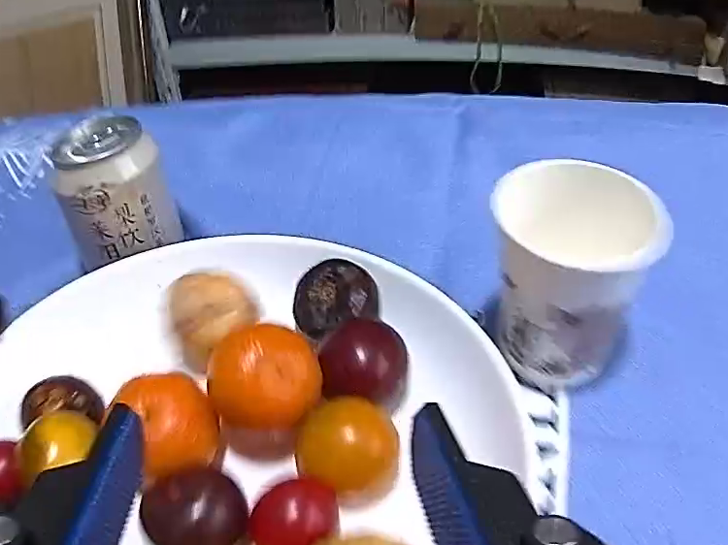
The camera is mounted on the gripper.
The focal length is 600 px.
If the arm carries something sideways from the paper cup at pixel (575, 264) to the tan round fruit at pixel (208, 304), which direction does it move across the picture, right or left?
Left.

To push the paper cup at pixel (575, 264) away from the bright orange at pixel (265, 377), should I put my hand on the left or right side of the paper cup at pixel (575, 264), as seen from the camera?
Left.

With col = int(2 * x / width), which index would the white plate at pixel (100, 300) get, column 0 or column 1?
Column 0.

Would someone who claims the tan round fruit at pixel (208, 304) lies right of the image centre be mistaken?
Yes.

